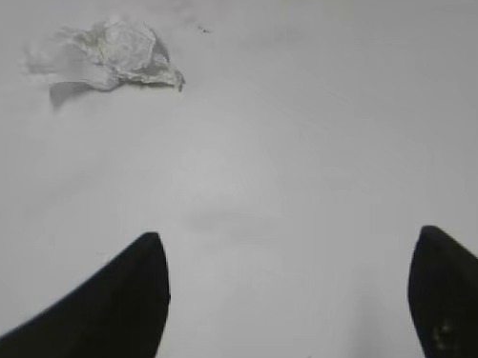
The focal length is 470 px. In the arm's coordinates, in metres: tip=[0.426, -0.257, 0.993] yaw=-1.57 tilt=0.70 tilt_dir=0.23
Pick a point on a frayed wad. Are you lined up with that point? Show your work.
Frayed wad: pixel (112, 50)
Spot straight below the gripper: (340, 281)
Error right in the image ≈ -0.165 m
Error up in the image ≈ 0.173 m
Image right, in the arm's axes = (cos(yaw), sin(yaw)) = (cos(-1.57), sin(-1.57)) = (0.001, -1.000)
Image up, in the arm's axes = (-sin(yaw), cos(yaw)) = (1.000, 0.001)
Move = error right · image right + error up · image up = -0.165 · (0.001, -1.000) + 0.173 · (1.000, 0.001) = (0.173, 0.165) m
Goal = tip + move = (0.426, -0.257) + (0.173, 0.165) = (0.599, -0.092) m
Distance to move = √(0.173² + 0.165²) = 0.239 m
Lined up (within 0.02 m)? 0.239 ≥ 0.02, so no
